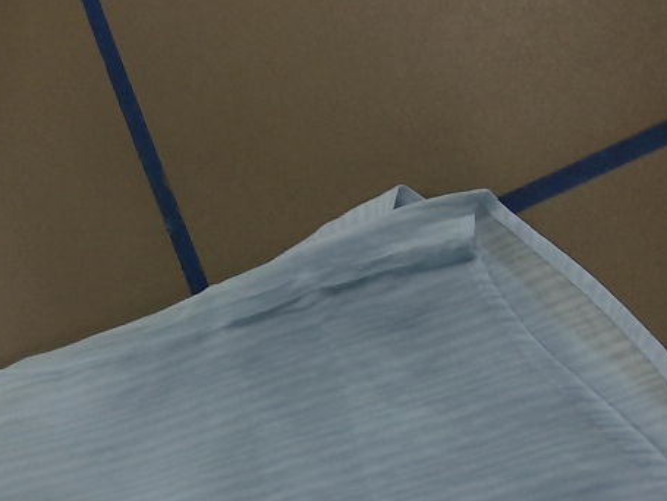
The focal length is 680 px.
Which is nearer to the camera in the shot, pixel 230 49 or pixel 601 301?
pixel 601 301

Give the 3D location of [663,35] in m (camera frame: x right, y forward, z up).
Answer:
(0.139, 0.292, 0.091)

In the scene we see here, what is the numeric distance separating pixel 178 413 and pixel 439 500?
0.420ft

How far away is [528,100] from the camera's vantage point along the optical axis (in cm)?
30.3

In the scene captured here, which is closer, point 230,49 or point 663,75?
point 663,75

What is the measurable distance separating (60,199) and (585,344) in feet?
0.878

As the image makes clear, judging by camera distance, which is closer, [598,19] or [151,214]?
[598,19]

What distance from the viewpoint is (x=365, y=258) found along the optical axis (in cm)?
30.1

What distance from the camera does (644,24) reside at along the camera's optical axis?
0.969 feet

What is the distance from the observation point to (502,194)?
300 millimetres

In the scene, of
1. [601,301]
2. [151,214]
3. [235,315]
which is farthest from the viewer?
[151,214]

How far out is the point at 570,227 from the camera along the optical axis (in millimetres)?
291

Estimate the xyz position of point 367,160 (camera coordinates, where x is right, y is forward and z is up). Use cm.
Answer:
(1.6, 31.8, 4.2)

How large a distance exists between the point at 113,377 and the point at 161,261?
0.062 m

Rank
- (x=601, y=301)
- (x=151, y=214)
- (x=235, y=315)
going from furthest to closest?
(x=151, y=214)
(x=235, y=315)
(x=601, y=301)

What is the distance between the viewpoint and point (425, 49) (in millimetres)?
319

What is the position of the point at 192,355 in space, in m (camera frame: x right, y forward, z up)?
(-0.068, 0.323, -0.050)

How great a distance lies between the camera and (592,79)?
0.976ft

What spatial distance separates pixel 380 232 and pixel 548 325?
0.081 m

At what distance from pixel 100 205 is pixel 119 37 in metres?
0.093

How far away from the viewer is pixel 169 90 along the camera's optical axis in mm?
350

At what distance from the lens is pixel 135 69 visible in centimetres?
35.7

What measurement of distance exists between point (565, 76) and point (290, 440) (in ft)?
0.663
